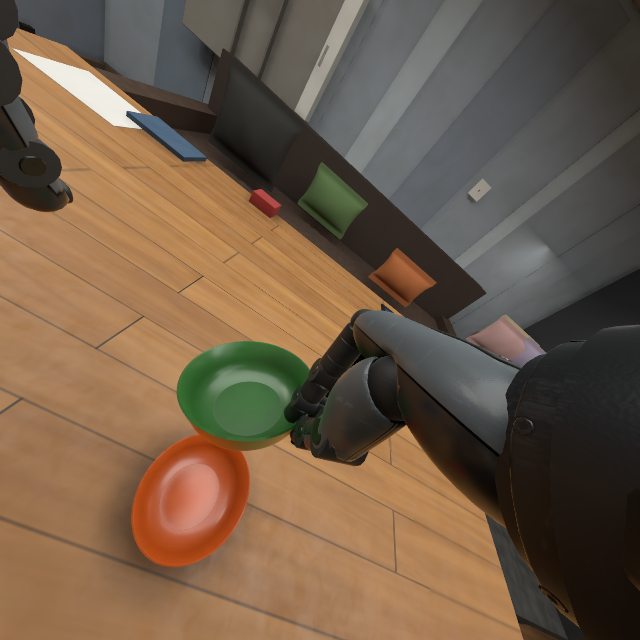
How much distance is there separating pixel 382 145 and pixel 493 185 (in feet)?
4.258

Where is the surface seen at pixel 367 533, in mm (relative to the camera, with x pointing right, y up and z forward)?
(88, -396, 418)

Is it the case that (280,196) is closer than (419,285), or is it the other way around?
(419,285)

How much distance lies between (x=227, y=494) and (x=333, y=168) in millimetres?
2615

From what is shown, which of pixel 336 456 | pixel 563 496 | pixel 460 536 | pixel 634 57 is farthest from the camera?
pixel 634 57

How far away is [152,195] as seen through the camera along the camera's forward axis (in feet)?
2.069

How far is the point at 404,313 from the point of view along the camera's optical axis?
242.1 centimetres

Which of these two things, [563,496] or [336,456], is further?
[336,456]

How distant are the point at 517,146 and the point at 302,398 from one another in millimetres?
3422

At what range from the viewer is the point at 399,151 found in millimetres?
2475

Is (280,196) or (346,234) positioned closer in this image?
(280,196)

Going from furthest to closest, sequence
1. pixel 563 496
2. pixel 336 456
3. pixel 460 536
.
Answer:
pixel 460 536 > pixel 336 456 > pixel 563 496

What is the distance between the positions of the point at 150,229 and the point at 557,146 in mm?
3535

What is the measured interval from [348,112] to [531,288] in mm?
3132

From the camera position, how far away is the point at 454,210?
2683 mm

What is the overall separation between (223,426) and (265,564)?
29.1 centimetres

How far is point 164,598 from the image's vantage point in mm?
248

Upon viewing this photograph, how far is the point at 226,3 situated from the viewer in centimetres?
193.7

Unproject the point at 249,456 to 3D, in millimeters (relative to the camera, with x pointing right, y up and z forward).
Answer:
(-119, -231, 381)

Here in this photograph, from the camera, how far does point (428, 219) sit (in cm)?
277.9

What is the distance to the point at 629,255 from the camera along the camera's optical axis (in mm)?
2591

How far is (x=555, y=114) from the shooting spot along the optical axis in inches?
82.59

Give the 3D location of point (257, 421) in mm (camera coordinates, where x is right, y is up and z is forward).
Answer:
(-52, -84, 186)
